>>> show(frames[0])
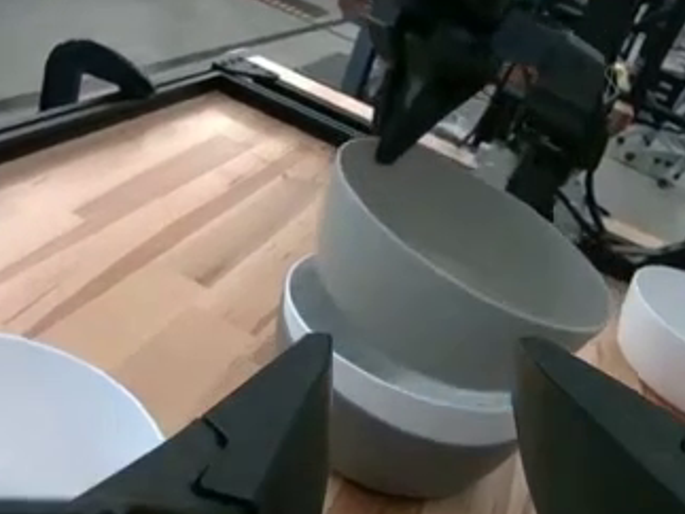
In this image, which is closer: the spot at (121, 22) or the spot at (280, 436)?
spot at (280, 436)
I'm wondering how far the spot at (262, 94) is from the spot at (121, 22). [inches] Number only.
113.7
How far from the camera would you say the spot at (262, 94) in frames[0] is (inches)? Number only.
29.2
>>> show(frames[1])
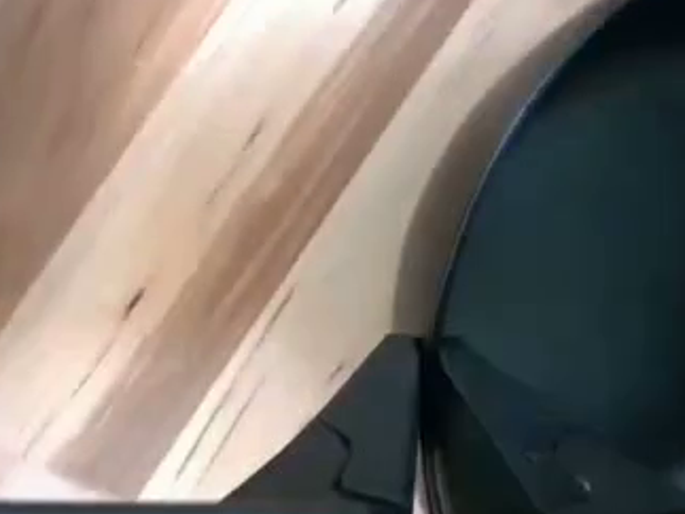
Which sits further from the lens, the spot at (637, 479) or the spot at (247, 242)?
spot at (247, 242)
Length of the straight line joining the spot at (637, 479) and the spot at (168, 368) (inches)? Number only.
4.2
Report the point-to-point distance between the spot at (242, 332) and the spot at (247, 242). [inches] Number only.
0.8
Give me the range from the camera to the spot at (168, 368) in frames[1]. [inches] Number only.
5.9
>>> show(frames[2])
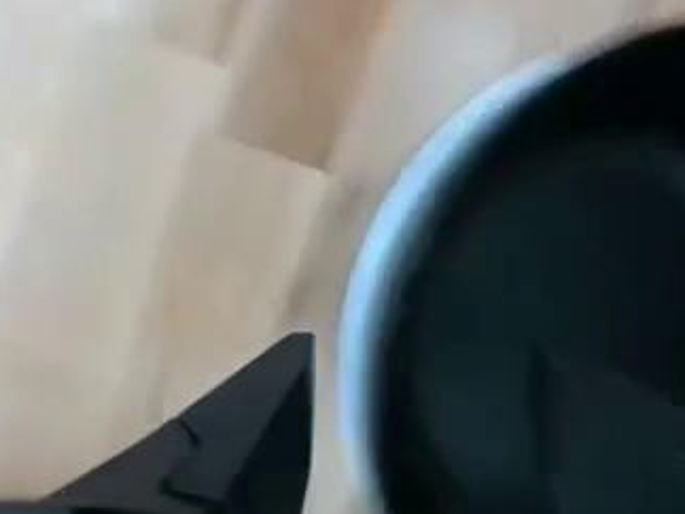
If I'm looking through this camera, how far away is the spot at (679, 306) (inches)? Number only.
8.8
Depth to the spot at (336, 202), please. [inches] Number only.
8.7
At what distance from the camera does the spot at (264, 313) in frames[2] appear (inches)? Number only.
8.7
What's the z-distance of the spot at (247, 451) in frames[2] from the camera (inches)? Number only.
2.7
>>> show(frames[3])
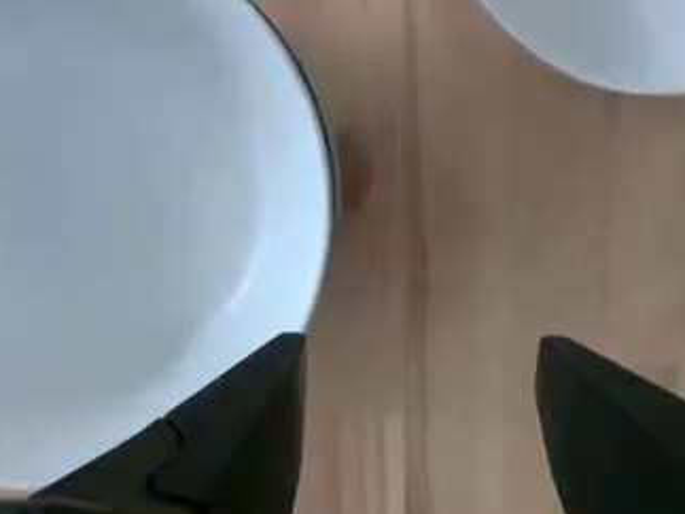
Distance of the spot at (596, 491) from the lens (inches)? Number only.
3.3
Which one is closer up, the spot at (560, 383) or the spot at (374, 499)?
spot at (560, 383)
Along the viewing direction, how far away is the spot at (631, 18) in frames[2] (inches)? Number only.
8.7
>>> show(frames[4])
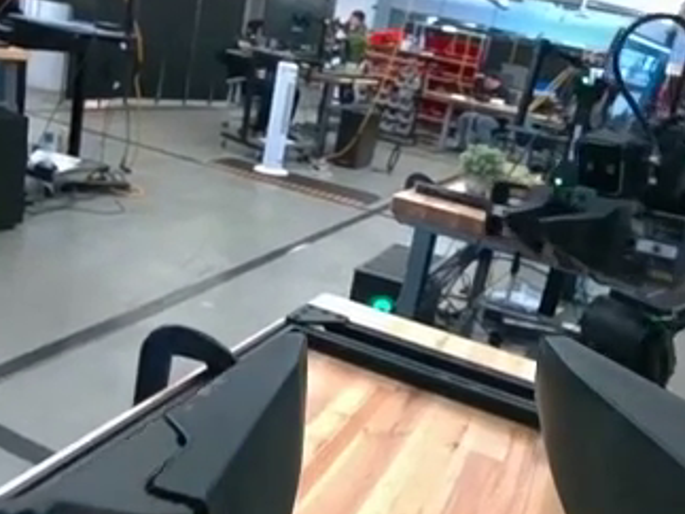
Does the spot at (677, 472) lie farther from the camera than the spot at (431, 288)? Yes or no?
No
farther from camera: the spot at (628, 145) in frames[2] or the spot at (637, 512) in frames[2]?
spot at (628, 145) in frames[2]
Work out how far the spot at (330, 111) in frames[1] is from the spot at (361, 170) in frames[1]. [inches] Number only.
0.6
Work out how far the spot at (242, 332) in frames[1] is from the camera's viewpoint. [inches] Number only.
6.0
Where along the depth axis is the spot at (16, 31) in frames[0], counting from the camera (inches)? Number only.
110.9
